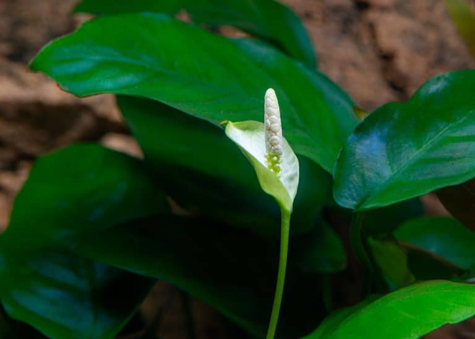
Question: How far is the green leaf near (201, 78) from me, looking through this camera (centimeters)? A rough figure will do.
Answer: 29 centimeters

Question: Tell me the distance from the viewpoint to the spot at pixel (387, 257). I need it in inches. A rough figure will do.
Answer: 11 inches

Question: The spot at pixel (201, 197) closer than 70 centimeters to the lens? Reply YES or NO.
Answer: YES

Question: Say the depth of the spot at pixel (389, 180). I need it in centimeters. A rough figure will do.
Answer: 25 centimeters

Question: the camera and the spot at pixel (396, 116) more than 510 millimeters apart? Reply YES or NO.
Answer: NO

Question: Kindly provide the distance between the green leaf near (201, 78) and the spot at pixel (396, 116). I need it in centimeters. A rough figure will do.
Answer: 7 centimeters

